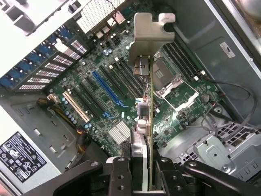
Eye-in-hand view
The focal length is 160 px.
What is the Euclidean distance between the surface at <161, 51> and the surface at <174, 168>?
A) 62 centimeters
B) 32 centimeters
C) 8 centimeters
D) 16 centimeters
B
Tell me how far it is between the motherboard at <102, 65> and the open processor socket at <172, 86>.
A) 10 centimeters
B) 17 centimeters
B
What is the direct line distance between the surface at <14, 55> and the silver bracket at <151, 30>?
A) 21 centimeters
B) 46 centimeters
A
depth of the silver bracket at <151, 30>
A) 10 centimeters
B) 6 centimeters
A
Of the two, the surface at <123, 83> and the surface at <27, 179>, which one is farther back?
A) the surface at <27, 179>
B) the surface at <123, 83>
B
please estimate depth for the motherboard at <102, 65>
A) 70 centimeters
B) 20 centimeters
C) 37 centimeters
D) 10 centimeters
C
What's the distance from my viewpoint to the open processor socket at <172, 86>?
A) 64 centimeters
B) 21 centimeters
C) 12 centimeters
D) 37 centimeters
D
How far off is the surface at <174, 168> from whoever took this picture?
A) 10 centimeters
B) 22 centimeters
A
